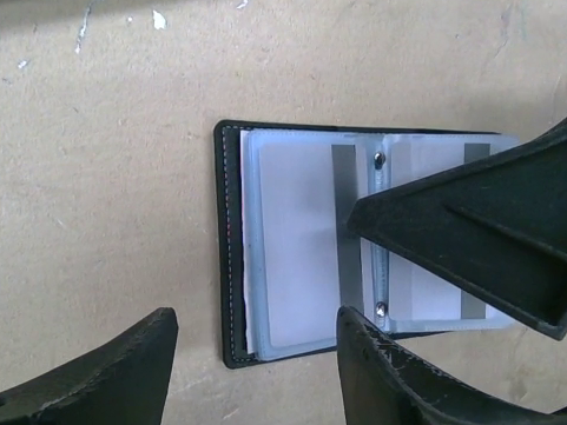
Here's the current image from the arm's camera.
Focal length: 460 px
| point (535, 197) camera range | 149 mm. |
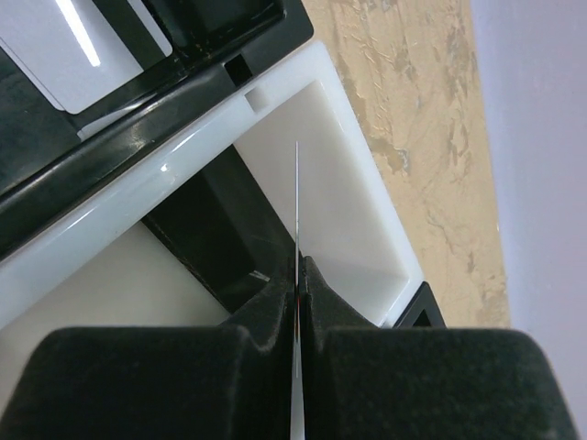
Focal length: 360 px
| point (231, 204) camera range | 185 mm. |
